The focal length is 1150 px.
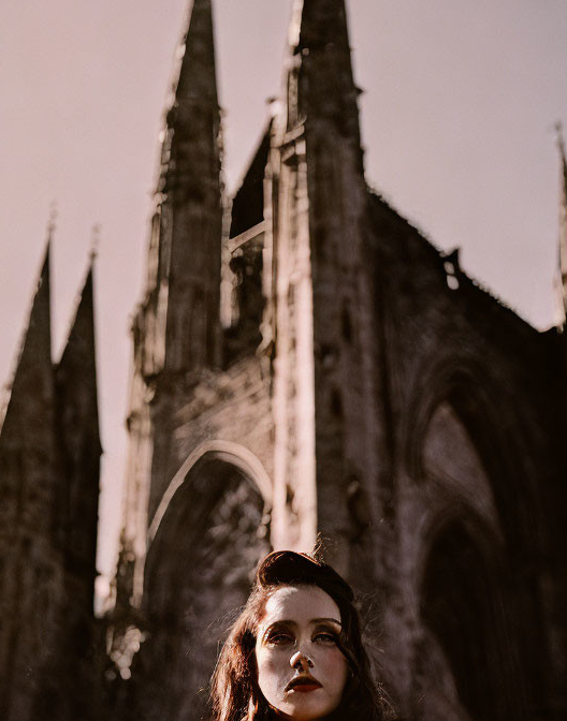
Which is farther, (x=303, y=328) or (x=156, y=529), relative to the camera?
(x=156, y=529)

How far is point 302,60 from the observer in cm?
1414

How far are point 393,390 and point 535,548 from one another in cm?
338

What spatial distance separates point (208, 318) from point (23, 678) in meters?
5.77

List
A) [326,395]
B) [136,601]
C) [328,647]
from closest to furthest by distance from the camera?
[328,647], [326,395], [136,601]

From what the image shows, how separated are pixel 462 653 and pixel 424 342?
4.01 meters

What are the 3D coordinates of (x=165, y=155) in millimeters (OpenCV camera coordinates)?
(-1882, -3292, 18470)

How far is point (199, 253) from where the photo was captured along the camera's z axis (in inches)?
684

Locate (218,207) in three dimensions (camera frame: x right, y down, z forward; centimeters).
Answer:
(-102, -241, 1816)

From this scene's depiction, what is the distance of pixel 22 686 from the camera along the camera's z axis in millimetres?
13627

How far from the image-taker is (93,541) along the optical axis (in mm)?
16854

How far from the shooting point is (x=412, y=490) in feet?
41.8

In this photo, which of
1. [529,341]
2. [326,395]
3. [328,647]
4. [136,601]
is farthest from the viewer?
[529,341]

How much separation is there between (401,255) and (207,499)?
4.00 meters

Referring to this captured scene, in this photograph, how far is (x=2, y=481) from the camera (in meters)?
15.2

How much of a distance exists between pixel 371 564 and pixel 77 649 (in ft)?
21.4

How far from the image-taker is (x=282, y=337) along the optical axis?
1208cm

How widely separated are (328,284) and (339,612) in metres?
9.80

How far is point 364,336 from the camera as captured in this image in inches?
469

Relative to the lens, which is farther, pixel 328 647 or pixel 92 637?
pixel 92 637

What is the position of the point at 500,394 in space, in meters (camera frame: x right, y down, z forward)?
(2.98, 0.46, 15.70)

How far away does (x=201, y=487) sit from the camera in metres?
14.7

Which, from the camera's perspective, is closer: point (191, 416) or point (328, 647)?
point (328, 647)
